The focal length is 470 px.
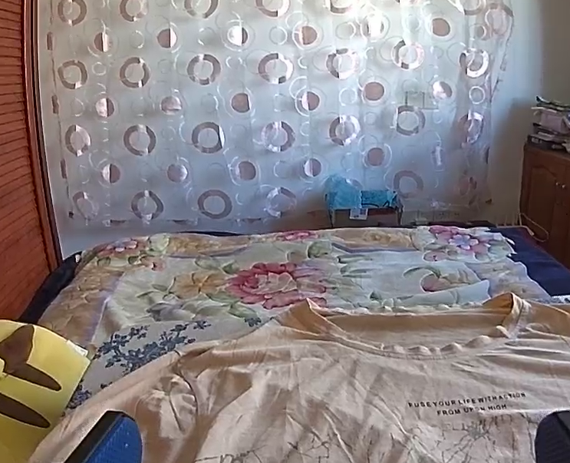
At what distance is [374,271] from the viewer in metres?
1.269

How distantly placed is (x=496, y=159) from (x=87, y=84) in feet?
6.554

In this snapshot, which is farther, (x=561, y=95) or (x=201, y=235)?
(x=561, y=95)

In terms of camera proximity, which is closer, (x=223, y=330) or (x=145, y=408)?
(x=145, y=408)

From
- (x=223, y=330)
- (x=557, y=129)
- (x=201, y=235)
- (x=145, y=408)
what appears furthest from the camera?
(x=557, y=129)

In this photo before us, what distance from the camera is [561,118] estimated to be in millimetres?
1886

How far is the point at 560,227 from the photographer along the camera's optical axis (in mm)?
1905

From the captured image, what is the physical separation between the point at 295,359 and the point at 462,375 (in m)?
0.148

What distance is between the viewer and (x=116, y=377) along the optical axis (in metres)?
0.403

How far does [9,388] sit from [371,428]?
0.447 meters

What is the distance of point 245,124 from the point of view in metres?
2.099

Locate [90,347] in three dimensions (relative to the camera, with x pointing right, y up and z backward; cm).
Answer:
(-39.0, -21.8, -86.6)

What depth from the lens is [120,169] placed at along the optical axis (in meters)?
2.124

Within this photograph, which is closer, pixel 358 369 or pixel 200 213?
pixel 358 369

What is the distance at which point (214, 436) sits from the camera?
31.9 centimetres

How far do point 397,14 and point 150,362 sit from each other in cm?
201.6

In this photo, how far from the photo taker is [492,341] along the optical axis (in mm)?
412

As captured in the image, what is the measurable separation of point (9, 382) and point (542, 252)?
1.449m

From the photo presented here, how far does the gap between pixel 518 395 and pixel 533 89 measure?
223.2cm

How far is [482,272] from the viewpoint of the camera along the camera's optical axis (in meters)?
1.218

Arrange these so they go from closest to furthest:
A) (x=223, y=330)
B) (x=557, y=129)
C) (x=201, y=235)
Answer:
(x=223, y=330) < (x=201, y=235) < (x=557, y=129)

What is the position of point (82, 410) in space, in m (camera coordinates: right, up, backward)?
(-0.175, -0.144, -0.355)

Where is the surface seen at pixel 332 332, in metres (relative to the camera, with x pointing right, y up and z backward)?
(0.046, -0.097, -0.451)
